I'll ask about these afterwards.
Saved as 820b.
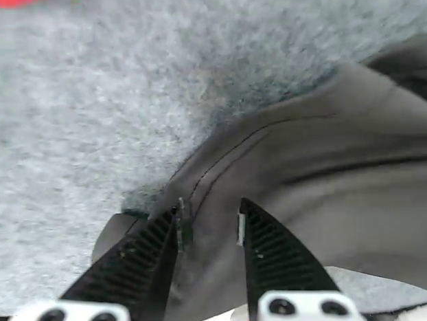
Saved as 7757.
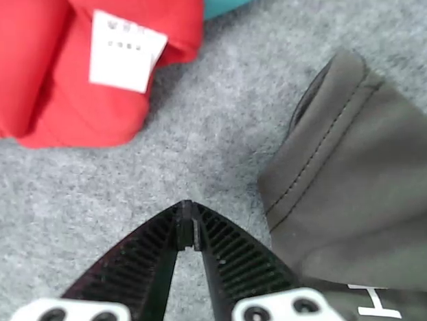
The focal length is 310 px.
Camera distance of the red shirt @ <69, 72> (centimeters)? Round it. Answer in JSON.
{"answer_cm": 10}
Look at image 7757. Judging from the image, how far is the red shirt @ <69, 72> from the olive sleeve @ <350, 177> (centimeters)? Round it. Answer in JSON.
{"answer_cm": 11}
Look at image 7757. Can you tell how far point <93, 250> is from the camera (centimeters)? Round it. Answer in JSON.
{"answer_cm": 15}
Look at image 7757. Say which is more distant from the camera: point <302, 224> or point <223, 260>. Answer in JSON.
{"answer": "point <302, 224>"}
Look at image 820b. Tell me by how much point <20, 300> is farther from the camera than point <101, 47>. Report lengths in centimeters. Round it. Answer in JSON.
{"answer_cm": 10}
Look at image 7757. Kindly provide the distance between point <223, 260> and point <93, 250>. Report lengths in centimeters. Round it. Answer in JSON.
{"answer_cm": 8}
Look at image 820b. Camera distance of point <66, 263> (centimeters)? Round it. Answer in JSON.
{"answer_cm": 19}
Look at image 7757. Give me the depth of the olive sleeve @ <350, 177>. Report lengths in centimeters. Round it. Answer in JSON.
{"answer_cm": 13}
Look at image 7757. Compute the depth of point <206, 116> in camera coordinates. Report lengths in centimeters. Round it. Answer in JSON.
{"answer_cm": 12}
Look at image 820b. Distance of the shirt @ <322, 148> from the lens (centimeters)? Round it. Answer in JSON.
{"answer_cm": 14}
